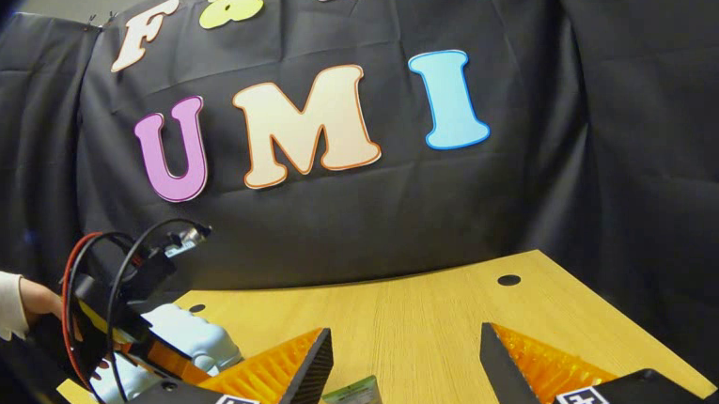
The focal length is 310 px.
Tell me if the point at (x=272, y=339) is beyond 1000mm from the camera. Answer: No
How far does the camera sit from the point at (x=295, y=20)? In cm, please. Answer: It's roughly 70.7cm from the lens.
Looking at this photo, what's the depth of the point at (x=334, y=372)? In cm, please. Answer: 45.8cm or so.
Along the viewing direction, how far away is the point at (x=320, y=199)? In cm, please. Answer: The depth is 77.1cm.
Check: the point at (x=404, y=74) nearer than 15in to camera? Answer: No
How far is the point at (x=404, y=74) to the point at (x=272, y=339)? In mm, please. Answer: Looks like 797mm.
